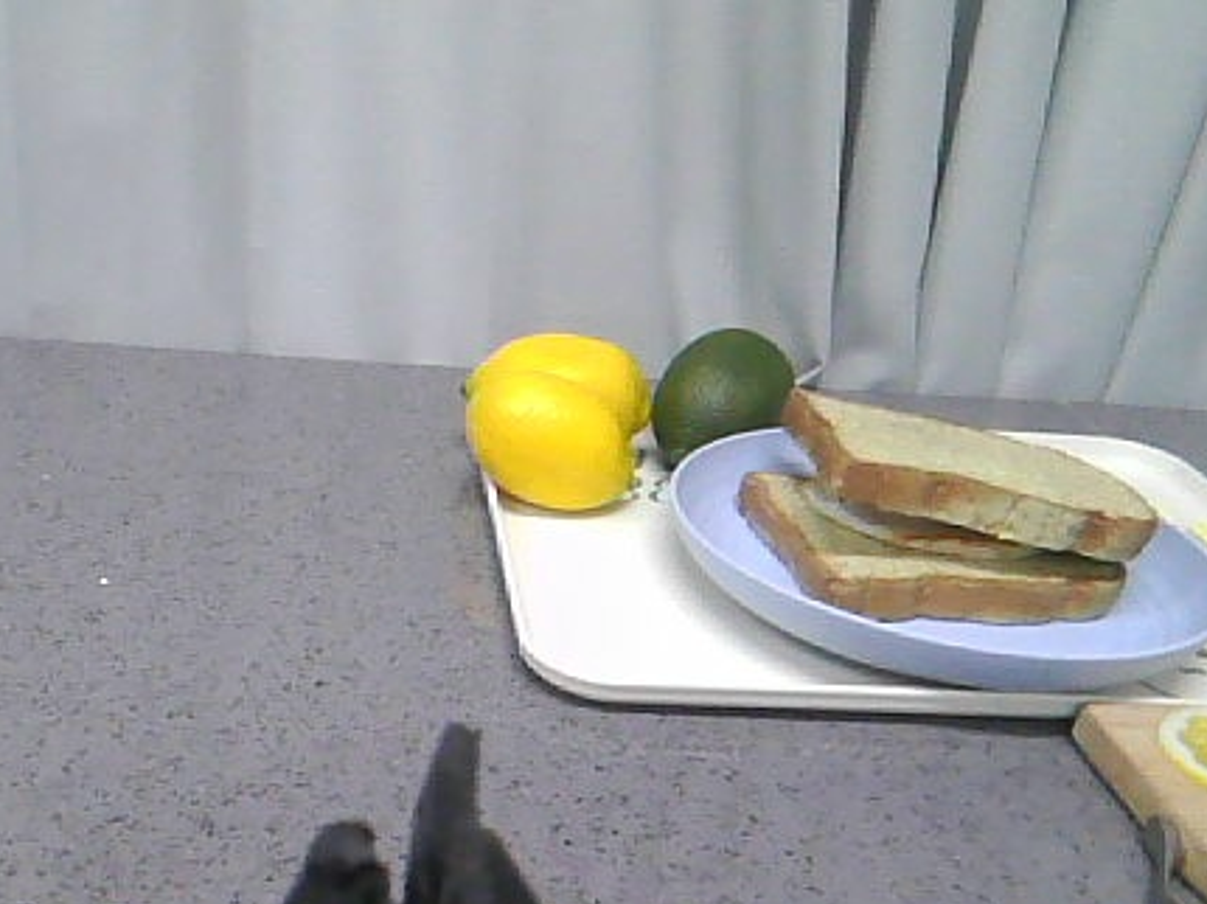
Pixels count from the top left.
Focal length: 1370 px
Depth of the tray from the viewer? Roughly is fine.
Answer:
573 mm
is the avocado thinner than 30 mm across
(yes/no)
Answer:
No
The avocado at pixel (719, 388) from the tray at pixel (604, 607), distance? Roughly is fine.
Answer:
156 mm
